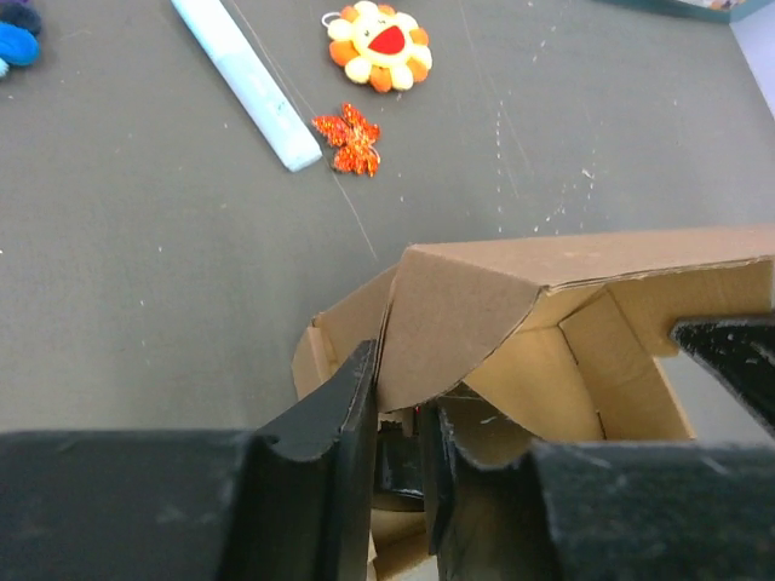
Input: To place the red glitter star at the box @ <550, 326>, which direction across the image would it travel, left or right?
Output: Right.
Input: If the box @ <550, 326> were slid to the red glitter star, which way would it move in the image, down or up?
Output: Up.
